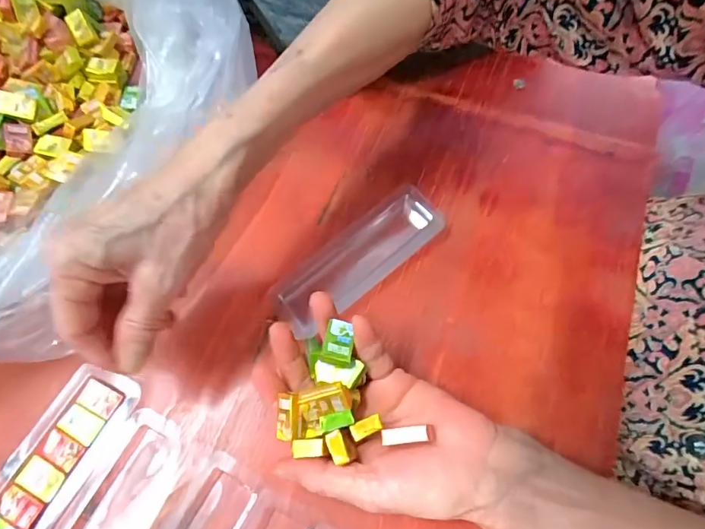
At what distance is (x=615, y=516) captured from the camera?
23.0cm

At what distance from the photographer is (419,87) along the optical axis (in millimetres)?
396

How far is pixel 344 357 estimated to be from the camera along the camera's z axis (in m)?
0.239

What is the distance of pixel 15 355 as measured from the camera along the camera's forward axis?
0.884 ft

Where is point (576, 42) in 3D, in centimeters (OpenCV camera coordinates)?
(13.7, -13.6, 27.1)

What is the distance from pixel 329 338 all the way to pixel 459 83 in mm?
278

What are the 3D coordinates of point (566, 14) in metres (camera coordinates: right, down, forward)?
(0.126, -0.147, 0.261)

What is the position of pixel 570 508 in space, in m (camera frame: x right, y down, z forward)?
(0.110, 0.123, 0.223)

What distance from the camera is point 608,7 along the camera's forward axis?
227 millimetres

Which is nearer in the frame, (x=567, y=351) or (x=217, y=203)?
(x=217, y=203)

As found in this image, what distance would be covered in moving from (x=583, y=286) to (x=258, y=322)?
0.761 ft

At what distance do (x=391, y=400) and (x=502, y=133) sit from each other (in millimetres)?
248

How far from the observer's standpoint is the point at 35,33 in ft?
1.185

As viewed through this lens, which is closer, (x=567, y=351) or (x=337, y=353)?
(x=337, y=353)

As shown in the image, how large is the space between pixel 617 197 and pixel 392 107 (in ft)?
0.647

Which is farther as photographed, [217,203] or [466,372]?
[466,372]

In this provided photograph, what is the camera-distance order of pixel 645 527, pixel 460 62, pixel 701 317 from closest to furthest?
1. pixel 645 527
2. pixel 701 317
3. pixel 460 62

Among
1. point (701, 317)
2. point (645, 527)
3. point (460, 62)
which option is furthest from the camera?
point (460, 62)

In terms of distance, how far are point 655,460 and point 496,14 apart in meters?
0.304

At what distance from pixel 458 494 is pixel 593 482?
8.4cm

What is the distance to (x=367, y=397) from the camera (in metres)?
0.258

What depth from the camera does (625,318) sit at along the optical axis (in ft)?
1.008

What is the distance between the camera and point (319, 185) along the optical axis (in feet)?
1.150
